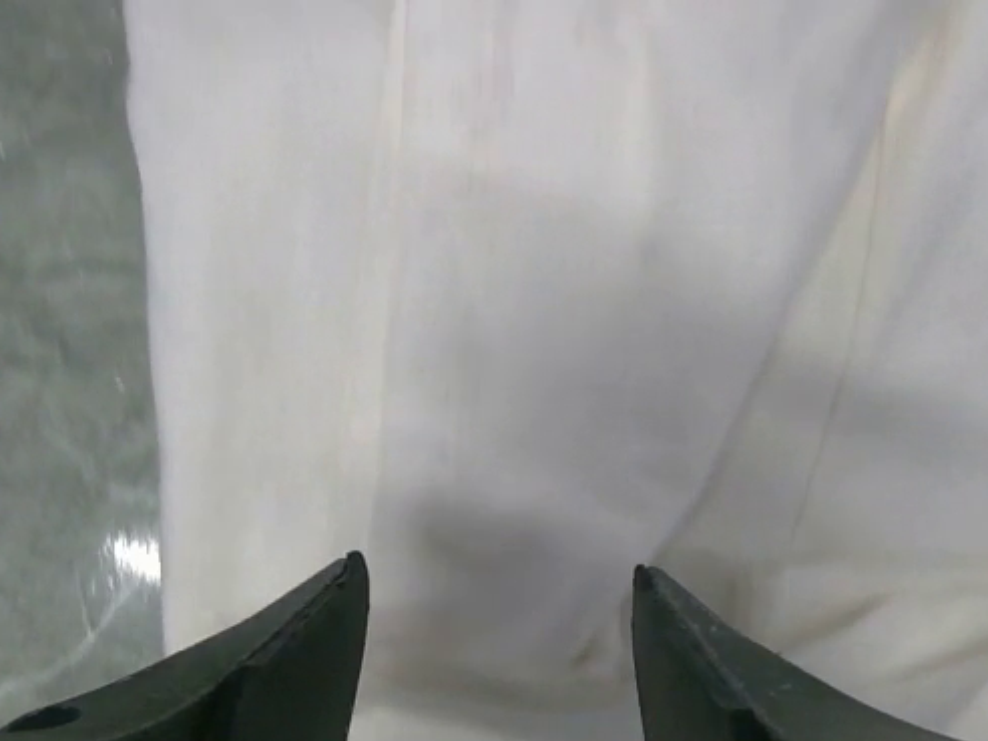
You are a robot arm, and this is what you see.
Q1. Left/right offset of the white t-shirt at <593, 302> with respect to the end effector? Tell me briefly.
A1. Looks like 20 millimeters to the right.

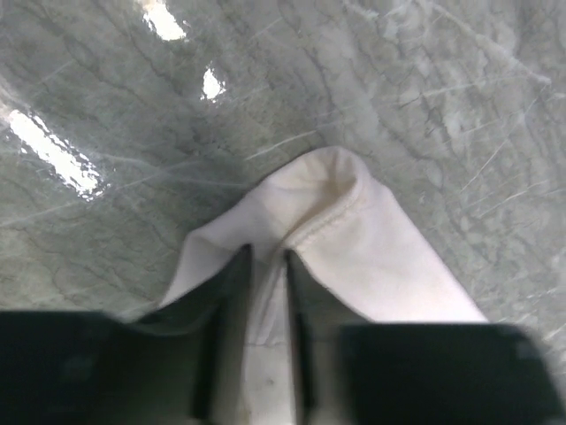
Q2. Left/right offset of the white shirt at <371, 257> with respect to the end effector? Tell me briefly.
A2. Looks like 52 millimeters to the right.

